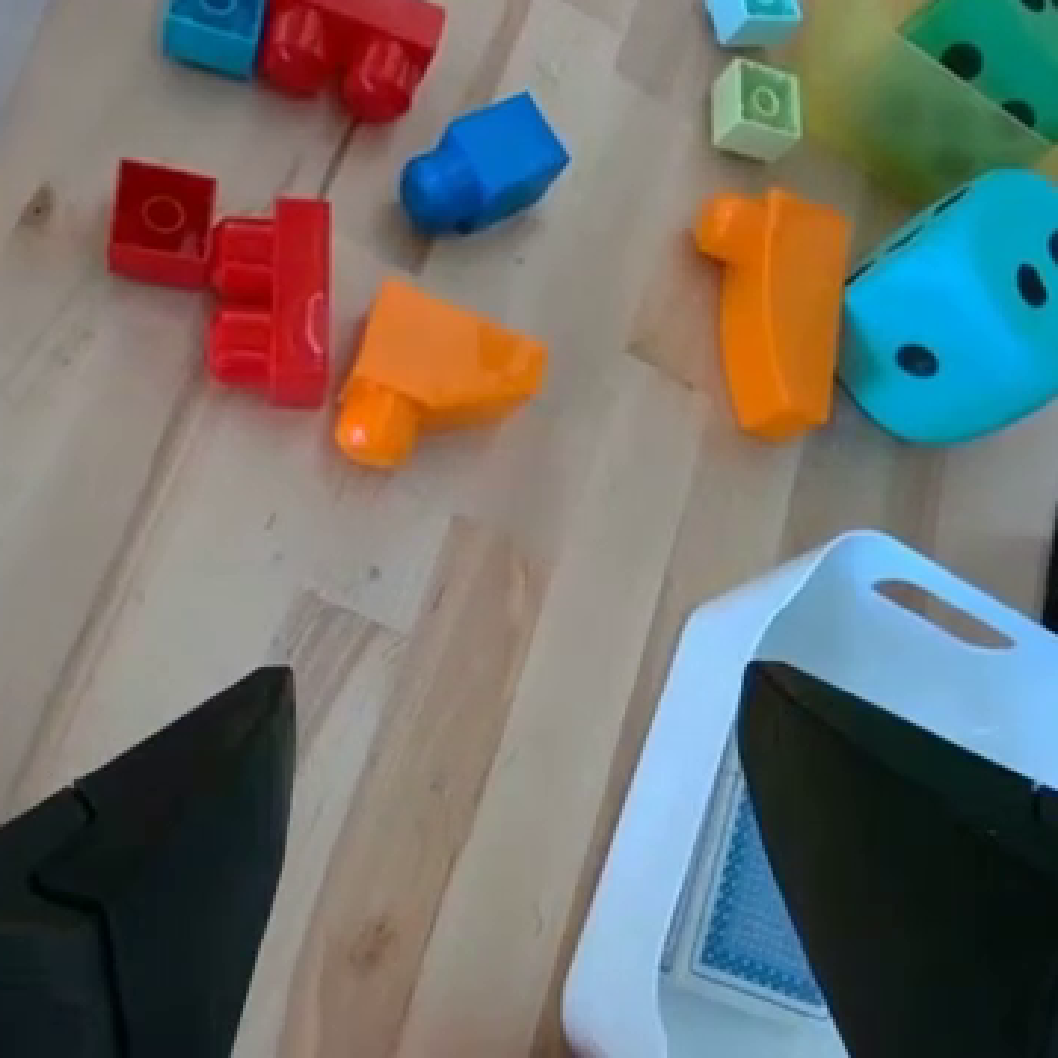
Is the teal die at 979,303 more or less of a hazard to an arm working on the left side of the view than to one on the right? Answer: Less.
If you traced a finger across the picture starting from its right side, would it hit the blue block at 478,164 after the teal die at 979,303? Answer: Yes.
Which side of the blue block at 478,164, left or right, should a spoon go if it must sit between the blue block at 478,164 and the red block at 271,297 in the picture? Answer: Left.
